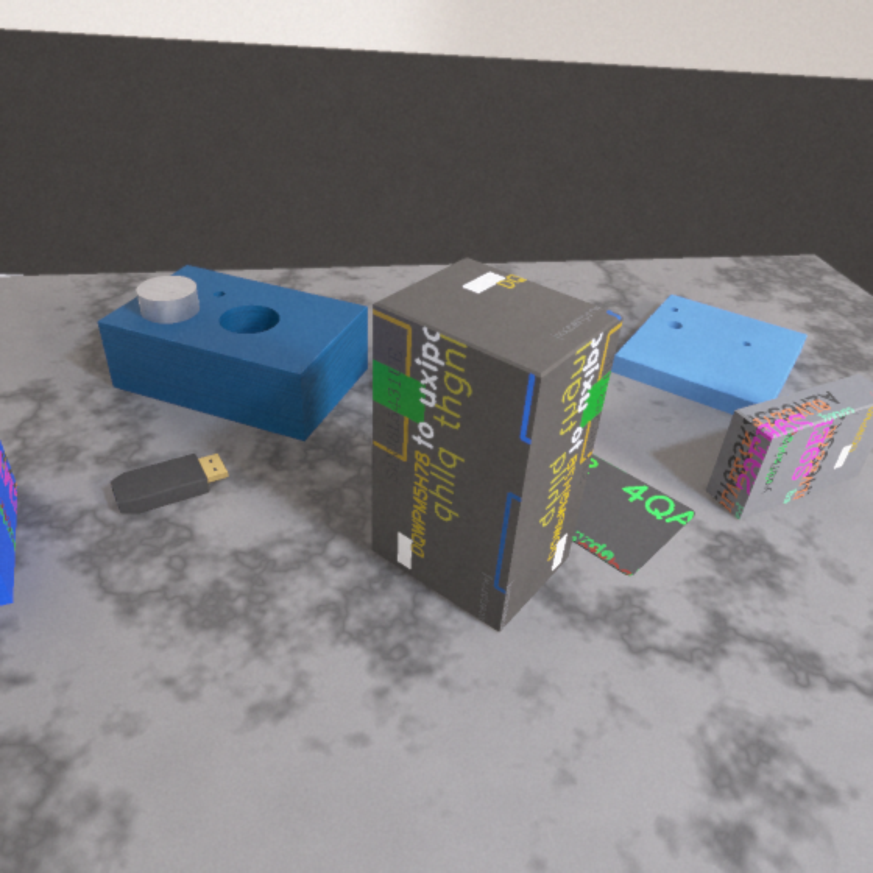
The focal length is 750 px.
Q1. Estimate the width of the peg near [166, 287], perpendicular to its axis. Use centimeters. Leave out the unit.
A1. 2.7

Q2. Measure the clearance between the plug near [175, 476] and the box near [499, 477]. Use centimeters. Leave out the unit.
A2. 7.4

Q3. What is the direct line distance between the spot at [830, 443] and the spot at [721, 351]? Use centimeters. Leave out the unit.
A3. 10.9

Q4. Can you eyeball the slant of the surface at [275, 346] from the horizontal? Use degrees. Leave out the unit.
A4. 0

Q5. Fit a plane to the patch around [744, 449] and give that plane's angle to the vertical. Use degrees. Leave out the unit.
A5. 0

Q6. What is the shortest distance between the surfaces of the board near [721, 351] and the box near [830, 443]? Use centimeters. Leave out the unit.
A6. 2.8

